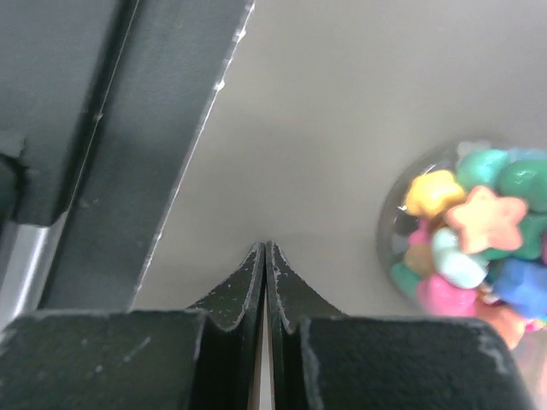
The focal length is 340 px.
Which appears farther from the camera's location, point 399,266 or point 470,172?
point 399,266

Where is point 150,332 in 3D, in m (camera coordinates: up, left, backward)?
(-0.012, 0.012, -0.033)

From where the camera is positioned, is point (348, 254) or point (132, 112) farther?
point (348, 254)

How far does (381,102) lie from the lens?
0.144 m

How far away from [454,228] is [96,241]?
0.476 ft

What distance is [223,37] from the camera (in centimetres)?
12.7

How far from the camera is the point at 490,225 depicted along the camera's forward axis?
0.110 m

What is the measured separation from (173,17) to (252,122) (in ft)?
0.159

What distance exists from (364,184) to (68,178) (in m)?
0.124

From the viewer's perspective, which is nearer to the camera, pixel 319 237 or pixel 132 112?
pixel 132 112

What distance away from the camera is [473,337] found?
0.034 metres

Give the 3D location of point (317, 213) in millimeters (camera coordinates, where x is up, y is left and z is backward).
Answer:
(-3, -20, -152)

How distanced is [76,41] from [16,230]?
0.243ft

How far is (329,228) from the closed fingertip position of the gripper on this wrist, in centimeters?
3.2

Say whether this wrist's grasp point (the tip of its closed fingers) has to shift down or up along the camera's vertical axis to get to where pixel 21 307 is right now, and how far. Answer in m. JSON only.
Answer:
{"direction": "down", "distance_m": 0.022}

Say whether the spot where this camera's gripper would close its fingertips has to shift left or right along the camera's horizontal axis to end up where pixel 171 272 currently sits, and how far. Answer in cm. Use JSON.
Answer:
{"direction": "left", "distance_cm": 4.2}

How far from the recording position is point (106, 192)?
0.141 meters

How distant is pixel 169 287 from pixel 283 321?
9.3cm

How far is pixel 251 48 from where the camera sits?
0.423 feet

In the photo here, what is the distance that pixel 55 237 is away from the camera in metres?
0.140

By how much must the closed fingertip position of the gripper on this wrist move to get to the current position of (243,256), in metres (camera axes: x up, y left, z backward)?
(-0.002, 0.010, -0.003)

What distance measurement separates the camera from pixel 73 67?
0.117 m

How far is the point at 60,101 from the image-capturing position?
119mm

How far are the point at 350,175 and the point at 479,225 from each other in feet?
0.182

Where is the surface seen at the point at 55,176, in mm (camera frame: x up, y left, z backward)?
(12, 82, -125)
